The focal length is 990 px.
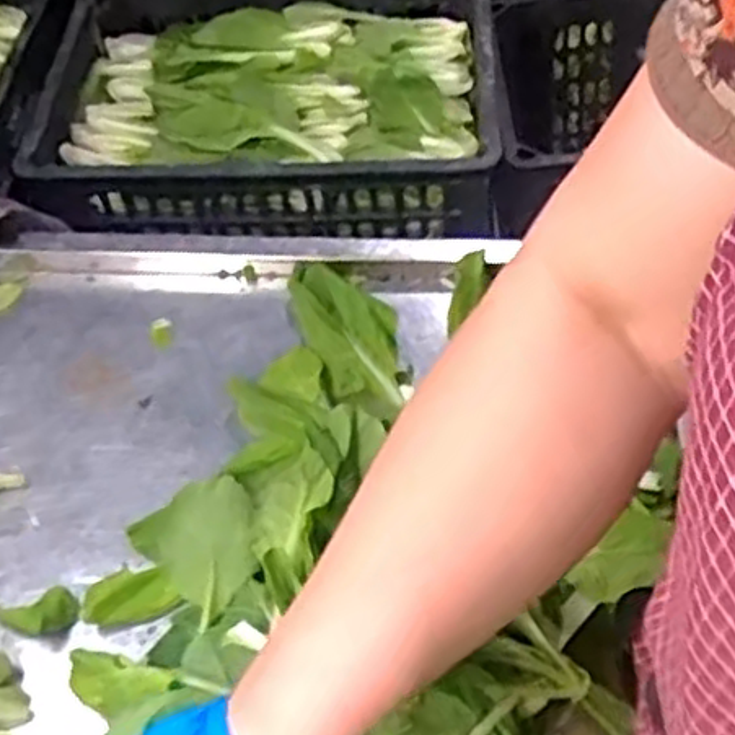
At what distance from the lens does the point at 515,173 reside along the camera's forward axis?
1.00m

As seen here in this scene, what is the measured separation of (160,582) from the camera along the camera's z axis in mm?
558

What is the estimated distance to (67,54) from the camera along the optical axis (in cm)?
103.0

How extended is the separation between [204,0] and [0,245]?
52.1 cm

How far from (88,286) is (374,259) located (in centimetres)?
19.8

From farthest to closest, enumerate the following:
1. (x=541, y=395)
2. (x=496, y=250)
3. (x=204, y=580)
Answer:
(x=496, y=250) > (x=204, y=580) > (x=541, y=395)

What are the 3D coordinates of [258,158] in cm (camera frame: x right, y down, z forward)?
(-10.3, -19.8, 93.7)

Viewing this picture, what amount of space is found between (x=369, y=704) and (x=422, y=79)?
787mm

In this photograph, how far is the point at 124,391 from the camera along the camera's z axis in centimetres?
63.8

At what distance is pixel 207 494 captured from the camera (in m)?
0.58

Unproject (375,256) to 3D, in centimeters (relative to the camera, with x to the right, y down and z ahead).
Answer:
(0.6, -7.6, 67.2)

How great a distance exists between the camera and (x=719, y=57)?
26.7cm

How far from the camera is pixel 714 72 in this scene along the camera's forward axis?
27.1cm

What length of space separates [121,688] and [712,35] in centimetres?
41.4

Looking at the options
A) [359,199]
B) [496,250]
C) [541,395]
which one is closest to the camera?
[541,395]

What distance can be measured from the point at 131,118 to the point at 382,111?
0.25 meters

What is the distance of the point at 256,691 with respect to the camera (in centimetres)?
38.1

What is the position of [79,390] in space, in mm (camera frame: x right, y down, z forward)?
(-184, 14, 643)

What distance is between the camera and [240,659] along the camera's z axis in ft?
1.62

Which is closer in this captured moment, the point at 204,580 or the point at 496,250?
the point at 204,580

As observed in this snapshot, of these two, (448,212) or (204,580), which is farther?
(448,212)

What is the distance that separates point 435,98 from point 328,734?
779 millimetres
